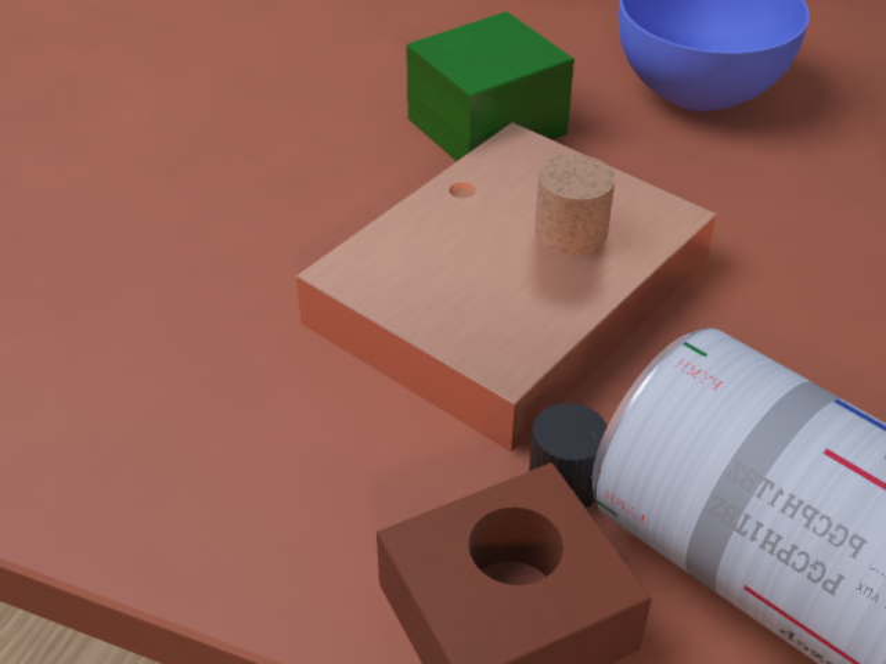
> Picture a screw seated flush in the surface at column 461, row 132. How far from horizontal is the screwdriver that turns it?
approximately 0 deg
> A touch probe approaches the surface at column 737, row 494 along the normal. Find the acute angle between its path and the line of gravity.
approximately 50 deg
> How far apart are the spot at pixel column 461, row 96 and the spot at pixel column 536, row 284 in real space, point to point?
approximately 12 centimeters
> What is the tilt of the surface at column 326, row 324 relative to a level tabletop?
approximately 90 deg
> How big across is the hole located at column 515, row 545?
approximately 3 centimeters
